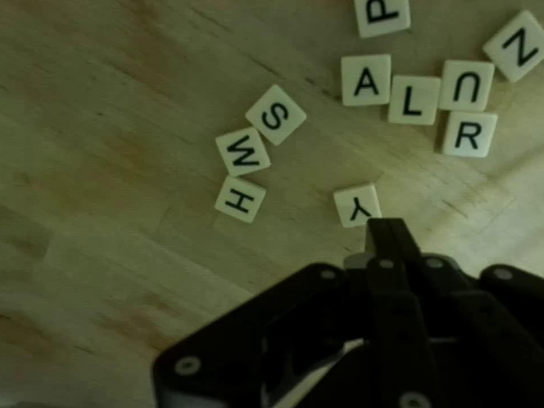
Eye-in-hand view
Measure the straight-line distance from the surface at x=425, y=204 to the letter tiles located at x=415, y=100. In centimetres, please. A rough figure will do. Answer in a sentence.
In the real scene, the surface at x=425, y=204 and the letter tiles located at x=415, y=100 are separated by 5cm, point to point.
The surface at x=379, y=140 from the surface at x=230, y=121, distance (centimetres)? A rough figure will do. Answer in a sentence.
The surface at x=379, y=140 and the surface at x=230, y=121 are 6cm apart.
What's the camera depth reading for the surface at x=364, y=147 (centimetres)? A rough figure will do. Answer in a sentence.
From the viewpoint of this photo, the surface at x=364, y=147 is 18cm away.
